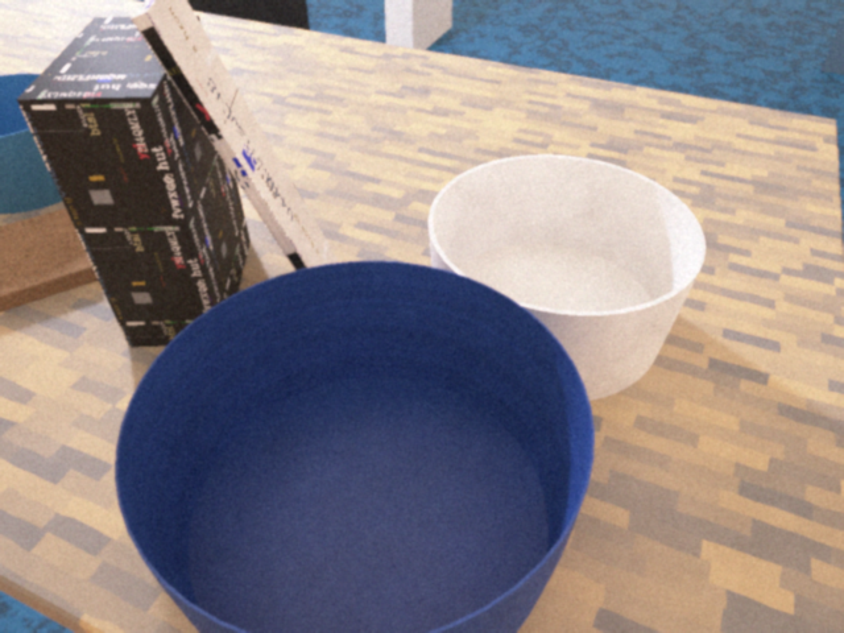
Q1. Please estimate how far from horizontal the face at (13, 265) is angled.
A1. 0°

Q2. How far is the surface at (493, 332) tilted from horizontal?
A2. 87°

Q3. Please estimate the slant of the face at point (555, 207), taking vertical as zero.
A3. 5°

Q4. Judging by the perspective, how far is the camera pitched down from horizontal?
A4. 43°

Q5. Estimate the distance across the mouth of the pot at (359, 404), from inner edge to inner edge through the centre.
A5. 0.198 metres

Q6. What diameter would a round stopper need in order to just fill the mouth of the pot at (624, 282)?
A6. 0.160 metres

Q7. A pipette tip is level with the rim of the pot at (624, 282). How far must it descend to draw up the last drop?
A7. 0.072 metres

